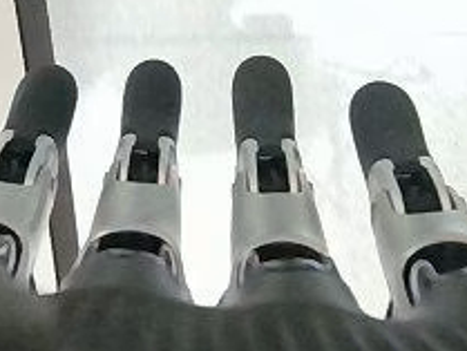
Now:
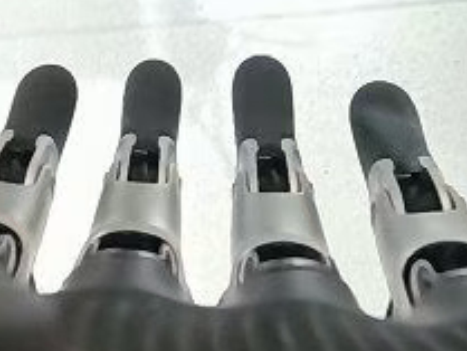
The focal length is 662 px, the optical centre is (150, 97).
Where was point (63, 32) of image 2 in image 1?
[216, 38]
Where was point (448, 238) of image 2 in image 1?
on the gripper
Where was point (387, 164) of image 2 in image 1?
on the gripper
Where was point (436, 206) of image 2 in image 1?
on the gripper
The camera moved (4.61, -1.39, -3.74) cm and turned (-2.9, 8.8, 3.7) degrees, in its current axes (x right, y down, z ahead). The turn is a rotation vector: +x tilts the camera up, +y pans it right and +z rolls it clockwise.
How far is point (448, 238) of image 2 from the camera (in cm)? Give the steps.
In image 1: it moves with the camera, so can't triangulate
Depth ≈ 9.0 cm
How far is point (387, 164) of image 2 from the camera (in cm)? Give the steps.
In image 1: it moves with the camera, so can't triangulate
Depth ≈ 11.0 cm
